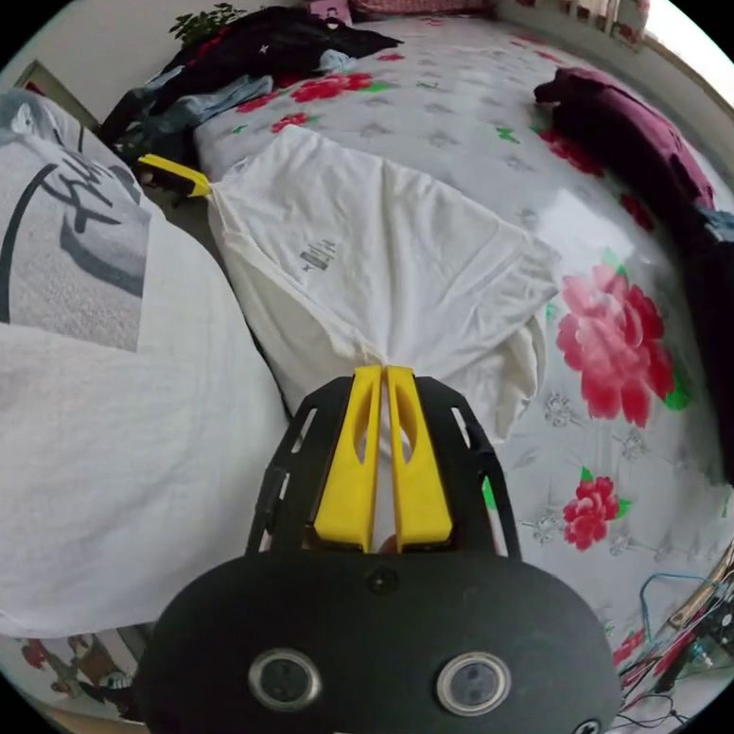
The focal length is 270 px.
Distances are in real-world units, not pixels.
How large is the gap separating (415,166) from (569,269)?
0.961 ft

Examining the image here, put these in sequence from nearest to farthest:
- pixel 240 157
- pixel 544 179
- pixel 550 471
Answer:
pixel 550 471
pixel 544 179
pixel 240 157

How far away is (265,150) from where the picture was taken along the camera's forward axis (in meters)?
0.431

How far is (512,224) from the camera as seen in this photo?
0.321 m

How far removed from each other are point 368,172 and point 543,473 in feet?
1.627

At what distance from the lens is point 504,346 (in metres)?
0.286

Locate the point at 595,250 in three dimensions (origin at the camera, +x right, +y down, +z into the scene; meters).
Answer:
(0.360, -0.189, 0.304)

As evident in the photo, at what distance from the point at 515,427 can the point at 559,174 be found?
47.1 cm

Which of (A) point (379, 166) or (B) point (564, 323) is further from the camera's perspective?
(A) point (379, 166)

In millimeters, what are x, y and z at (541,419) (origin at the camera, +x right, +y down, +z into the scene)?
(207, 61, 272)

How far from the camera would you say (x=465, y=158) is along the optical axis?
14.22 inches

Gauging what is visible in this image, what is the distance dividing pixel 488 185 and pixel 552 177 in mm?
152

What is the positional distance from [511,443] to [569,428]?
0.084 meters

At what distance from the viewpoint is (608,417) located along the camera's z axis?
257 millimetres

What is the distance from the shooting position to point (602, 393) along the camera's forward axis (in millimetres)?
265

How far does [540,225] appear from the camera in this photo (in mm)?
320

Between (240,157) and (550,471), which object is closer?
(550,471)

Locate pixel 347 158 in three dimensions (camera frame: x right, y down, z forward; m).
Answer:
(-0.036, -0.367, 0.387)

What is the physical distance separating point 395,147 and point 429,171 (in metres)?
0.093

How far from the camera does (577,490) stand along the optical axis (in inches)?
9.63

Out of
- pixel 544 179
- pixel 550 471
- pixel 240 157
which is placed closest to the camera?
pixel 550 471

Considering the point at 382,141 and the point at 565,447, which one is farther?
the point at 382,141

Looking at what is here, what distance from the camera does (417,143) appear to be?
381 millimetres
